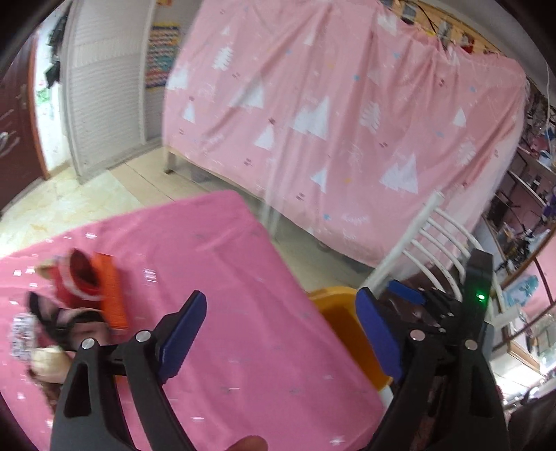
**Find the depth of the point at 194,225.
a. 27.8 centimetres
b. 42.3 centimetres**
a. 27.8 centimetres

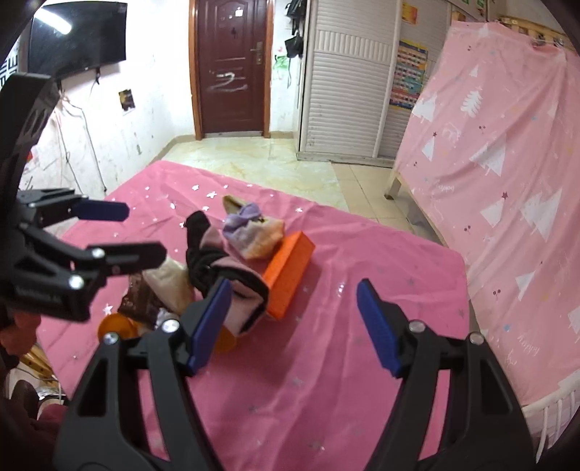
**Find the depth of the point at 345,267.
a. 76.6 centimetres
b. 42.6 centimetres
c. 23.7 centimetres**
c. 23.7 centimetres

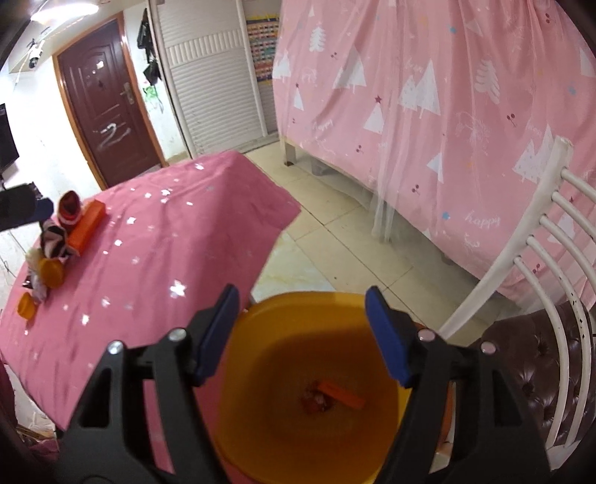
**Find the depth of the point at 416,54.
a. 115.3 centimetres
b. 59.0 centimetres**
b. 59.0 centimetres

